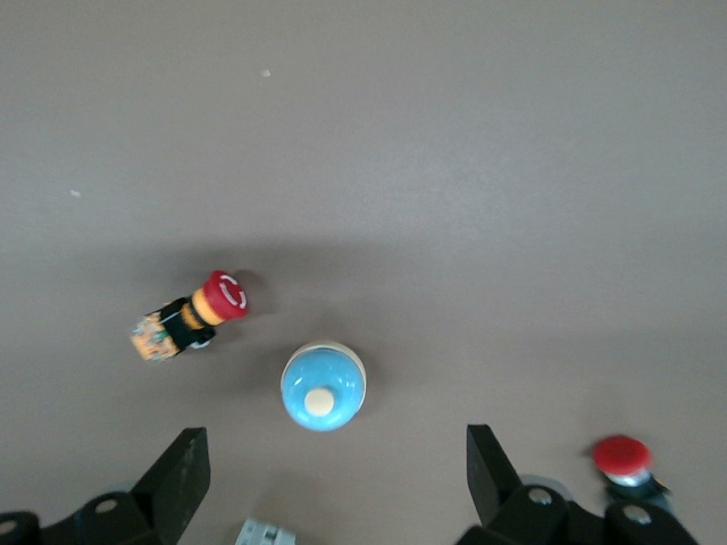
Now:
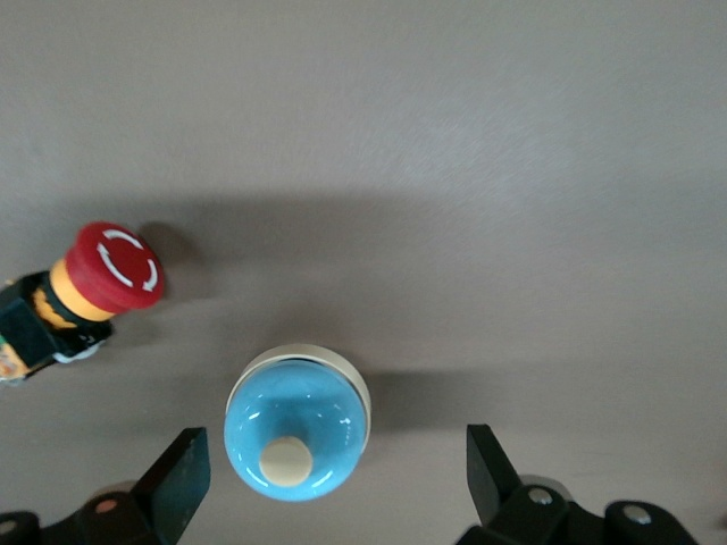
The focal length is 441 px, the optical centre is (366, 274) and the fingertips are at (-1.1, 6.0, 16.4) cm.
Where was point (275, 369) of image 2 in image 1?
[311, 354]
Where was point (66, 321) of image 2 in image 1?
[198, 325]
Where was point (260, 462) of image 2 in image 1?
[305, 401]
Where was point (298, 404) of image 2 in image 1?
[324, 373]
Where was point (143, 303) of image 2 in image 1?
[241, 314]
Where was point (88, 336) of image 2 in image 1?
[207, 334]
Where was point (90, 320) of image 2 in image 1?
[210, 325]
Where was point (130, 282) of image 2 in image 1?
[235, 303]
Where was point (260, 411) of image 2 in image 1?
[303, 377]
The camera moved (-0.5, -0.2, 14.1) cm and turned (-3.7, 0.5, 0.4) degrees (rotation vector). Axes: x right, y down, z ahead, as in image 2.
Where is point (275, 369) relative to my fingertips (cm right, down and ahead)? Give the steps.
In image 1: (311, 354)
Lens distortion: small
Without the rotation = (311, 354) rotated by (3.7, -0.5, -0.4) degrees = (308, 325)
Disparity in y = 325 - 369 = -44 px
Pixels from centre = 325 - 274 = 51 px
Depth = (focal length · move down - pixels from centre · move ahead) / disparity = (441 · (-0.2) - 51 · 14.1) / (-44) = (-88.2 - 719.1) / (-44) = -807.3 / (-44) = 18.3 cm
Right of the camera = (x - centre x) · depth / focal length = (275 - 366) · 18.3 / 441 = -3.8 cm
Down from the camera = (y - centre y) · depth / focal length = (369 - 274) · 18.3 / 441 = 3.9 cm
From the fingertips = (right, down, depth) - fingertips = (-3.8, 3.9, 18.3) - (-1.1, 6.0, 16.4) = (-2.7, -2.1, 1.9) cm
Would the fingertips close on that exact spot? no
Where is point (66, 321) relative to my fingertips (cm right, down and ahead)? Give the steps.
In image 1: (198, 325)
Lens distortion: small
Without the rotation = (198, 325) rotated by (3.7, -0.5, -0.4) degrees = (195, 298)
Disparity in x = 195 - 66 = 129 px
Pixels from centre = 195 - 366 = -171 px
Depth = (focal length · move right - pixels from centre · move ahead) / disparity = (441 · (-0.5) - (-171) · 14.1) / 129 = (-220.5 - (-2411.1)) / 129 = 2190.6 / 129 = 17.0 cm
Right of the camera ≈ -11.7 cm
Down from the camera ≈ 1.9 cm
From the fingertips = (right, down, depth) - fingertips = (-11.7, 1.9, 17.0) - (-1.1, 6.0, 16.4) = (-10.6, -4.1, 0.6) cm
Would the fingertips close on that exact spot? no
